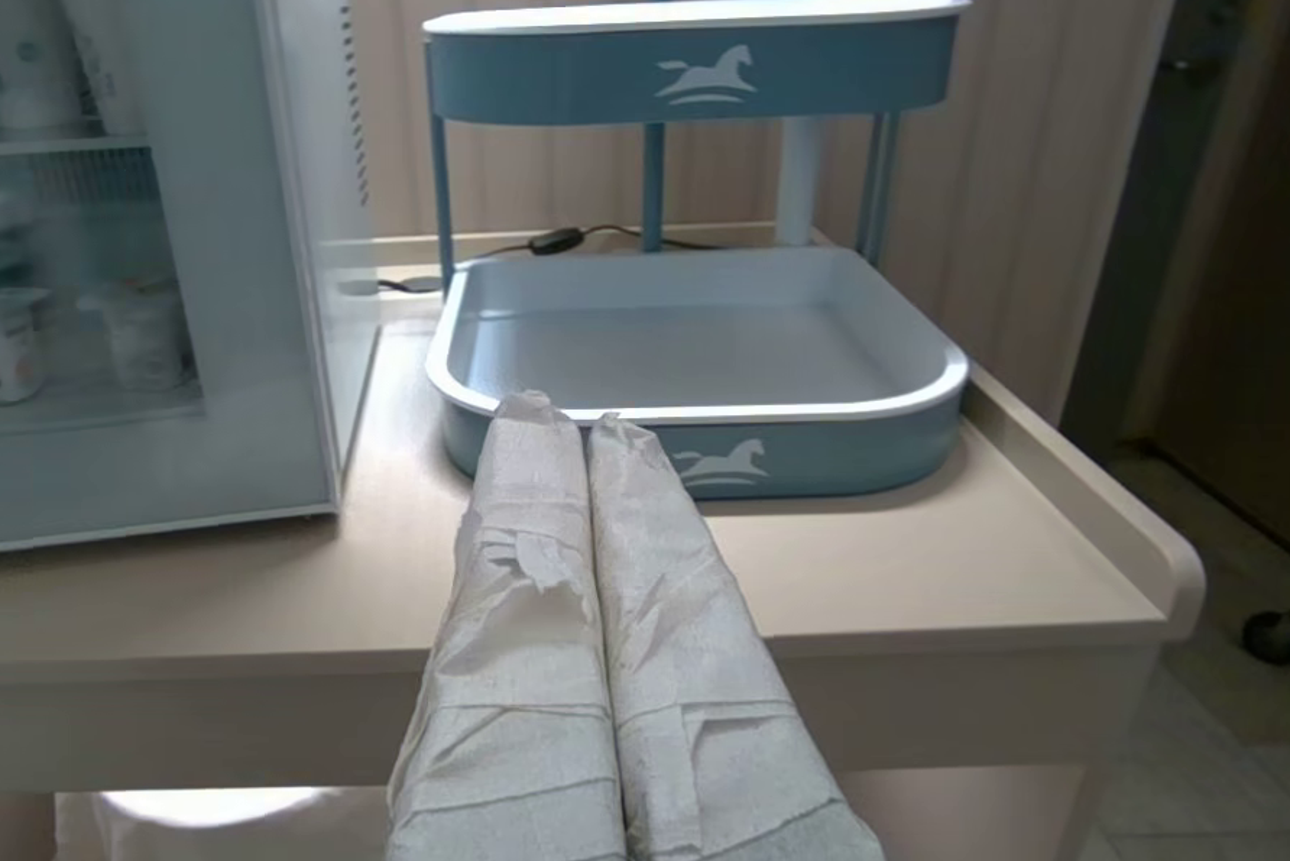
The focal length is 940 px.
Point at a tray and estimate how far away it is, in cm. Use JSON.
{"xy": [768, 355], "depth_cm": 74.5}
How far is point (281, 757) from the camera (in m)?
0.497
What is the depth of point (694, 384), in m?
0.707
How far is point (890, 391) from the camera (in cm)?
66.4
